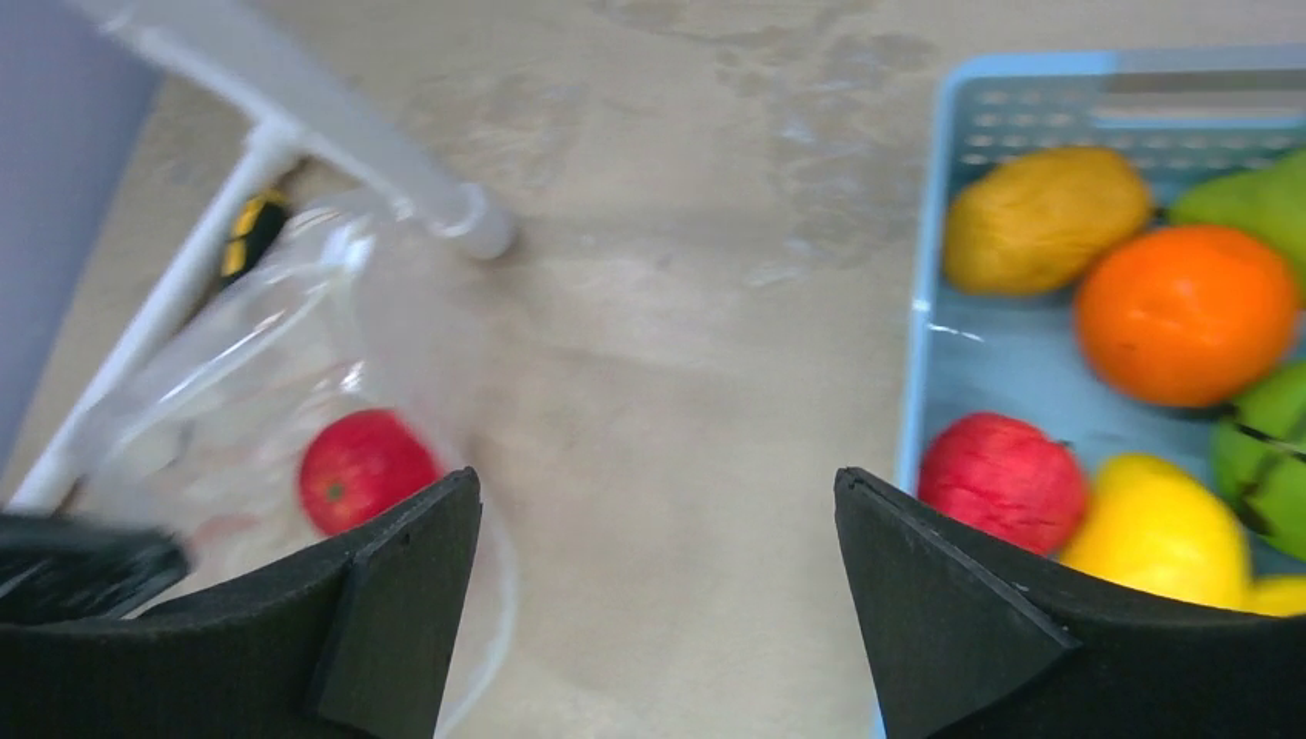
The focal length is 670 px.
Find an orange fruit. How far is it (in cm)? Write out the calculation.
Pixel: (1185, 299)
Edges: (1186, 227), (1186, 407)
Span in pixels = 407 - 227 = 180 px
True span ≈ 7.2 cm
Distance from the camera = focal length × true span / span in pixels = 670 × 7.2 / 180 = 26.8 cm
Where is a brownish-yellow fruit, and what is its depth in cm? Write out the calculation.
Pixel: (1058, 203)
Edges: (1001, 164), (1077, 276)
Span in pixels = √((1077 - 1001)² + (276 - 164)²) = 135 px
True span ≈ 6.0 cm
Distance from the camera = focal length × true span / span in pixels = 670 × 6.0 / 135 = 29.8 cm
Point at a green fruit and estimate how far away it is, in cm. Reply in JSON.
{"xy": [1259, 450], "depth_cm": 24.4}
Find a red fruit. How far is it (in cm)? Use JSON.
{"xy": [1004, 481], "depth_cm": 26.4}
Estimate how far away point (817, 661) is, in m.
0.325
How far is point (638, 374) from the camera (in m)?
0.382
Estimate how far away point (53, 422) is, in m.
0.499
